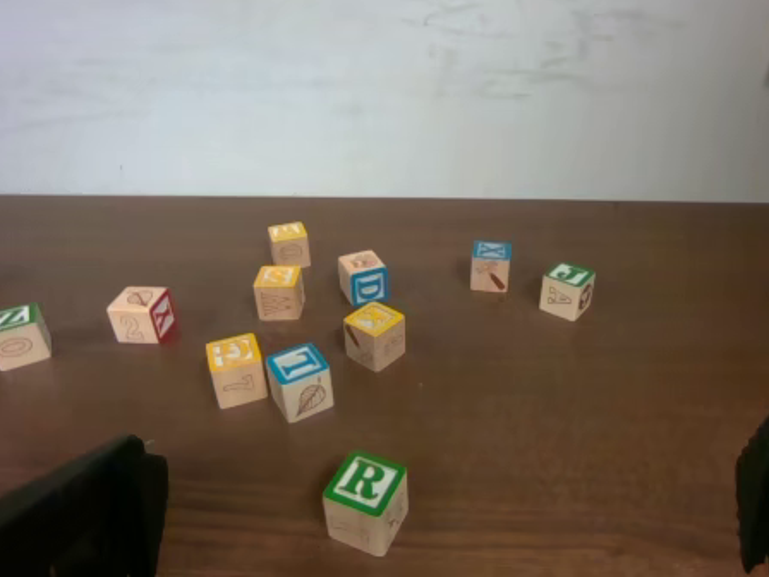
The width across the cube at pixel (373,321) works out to 3.9 centimetres.
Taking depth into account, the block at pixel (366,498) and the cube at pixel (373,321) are 13.6 centimetres apart.
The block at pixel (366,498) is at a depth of 25.1 centimetres.
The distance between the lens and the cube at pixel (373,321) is 36.9 centimetres.
